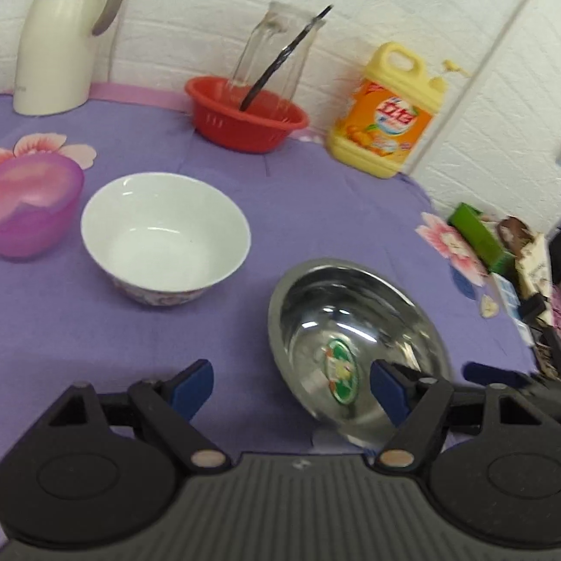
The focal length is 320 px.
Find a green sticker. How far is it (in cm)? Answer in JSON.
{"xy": [341, 370], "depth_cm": 22.6}
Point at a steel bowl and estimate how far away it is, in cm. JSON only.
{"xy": [336, 316], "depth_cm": 24.6}
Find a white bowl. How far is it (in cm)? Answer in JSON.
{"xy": [168, 236], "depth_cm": 22.4}
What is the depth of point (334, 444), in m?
0.189
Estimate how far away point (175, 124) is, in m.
0.376
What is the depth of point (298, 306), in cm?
22.4
